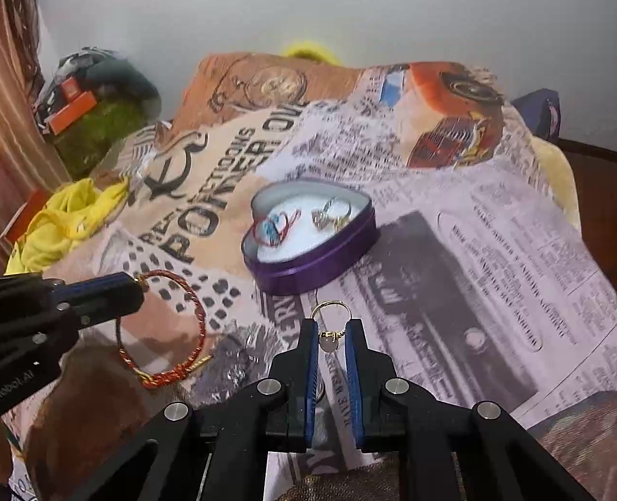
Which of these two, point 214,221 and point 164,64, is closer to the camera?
point 214,221

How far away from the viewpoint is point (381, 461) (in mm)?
115

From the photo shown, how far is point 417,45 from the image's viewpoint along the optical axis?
104.4 centimetres

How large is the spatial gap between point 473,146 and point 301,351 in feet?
1.173

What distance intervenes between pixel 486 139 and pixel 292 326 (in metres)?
0.357

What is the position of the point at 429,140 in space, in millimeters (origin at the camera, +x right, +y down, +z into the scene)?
(145, -134, 324)

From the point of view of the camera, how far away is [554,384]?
0.377 ft

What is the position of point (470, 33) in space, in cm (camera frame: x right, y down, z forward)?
(70.5, -98.1, 92.0)

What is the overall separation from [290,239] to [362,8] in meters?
1.312

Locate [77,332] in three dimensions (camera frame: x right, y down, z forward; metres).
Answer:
(-0.109, 0.037, 0.104)

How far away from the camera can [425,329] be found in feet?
0.531

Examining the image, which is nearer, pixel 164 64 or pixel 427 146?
pixel 427 146

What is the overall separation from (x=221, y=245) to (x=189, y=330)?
8.9 cm

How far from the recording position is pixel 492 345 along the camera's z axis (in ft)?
0.470

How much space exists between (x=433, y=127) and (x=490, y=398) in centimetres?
41.2

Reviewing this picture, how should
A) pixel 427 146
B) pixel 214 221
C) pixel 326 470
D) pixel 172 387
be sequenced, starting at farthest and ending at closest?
1. pixel 427 146
2. pixel 214 221
3. pixel 172 387
4. pixel 326 470

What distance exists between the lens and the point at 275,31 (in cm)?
111.7

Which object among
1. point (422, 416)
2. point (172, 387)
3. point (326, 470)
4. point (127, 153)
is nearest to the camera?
point (422, 416)

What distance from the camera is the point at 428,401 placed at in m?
0.070

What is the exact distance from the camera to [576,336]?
133 mm

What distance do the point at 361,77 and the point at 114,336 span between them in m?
0.750

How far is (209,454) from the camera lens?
0.204ft

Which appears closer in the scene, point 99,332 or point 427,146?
point 99,332
